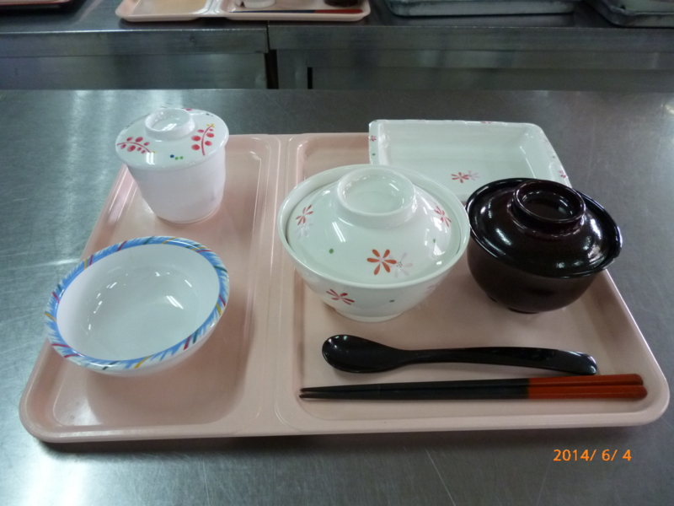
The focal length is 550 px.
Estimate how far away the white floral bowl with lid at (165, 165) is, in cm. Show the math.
Edges: (173, 107), (173, 222)
True size ≈ 9.8 cm
Size in pixels = 222 - 107 = 115 px
Distance = focal length × true size / size in pixels = 550 × 9.8 / 115 = 46.9 cm
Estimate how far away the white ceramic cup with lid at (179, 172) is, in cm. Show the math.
Edges: (173, 107), (173, 222)
True size ≈ 9.8 cm
Size in pixels = 222 - 107 = 115 px
Distance = focal length × true size / size in pixels = 550 × 9.8 / 115 = 46.9 cm
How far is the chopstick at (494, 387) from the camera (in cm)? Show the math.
Edges: (300, 389), (643, 385)
True size ≈ 21.9 cm
Size in pixels = √((643 - 300)² + (389 - 385)²) = 343 px
Distance = focal length × true size / size in pixels = 550 × 21.9 / 343 = 35.1 cm
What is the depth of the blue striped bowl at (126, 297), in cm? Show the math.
Edges: (47, 305), (226, 305)
True size ≈ 12.0 cm
Size in pixels = 226 - 47 = 179 px
Distance = focal length × true size / size in pixels = 550 × 12.0 / 179 = 36.9 cm
